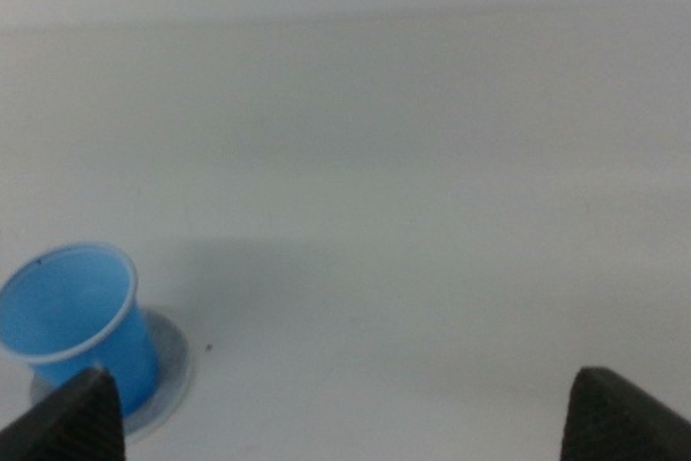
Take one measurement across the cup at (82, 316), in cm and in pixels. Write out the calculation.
Actual size: about 8.9 cm
Edges: (23, 267), (157, 378)
Size in the image = sqrt((157 - 23)^2 + (378 - 267)^2) = 174 px
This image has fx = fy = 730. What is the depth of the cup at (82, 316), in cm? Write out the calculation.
Distance = focal length * actual size / size in the image = 730 * 8.9 / 174 = 37.3 cm
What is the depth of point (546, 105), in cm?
50.6
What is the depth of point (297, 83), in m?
0.574
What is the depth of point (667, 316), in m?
0.376
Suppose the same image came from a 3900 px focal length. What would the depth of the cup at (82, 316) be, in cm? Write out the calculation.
Distance = focal length * actual size / size in the image = 3900 * 8.9 / 174 = 199.5 cm
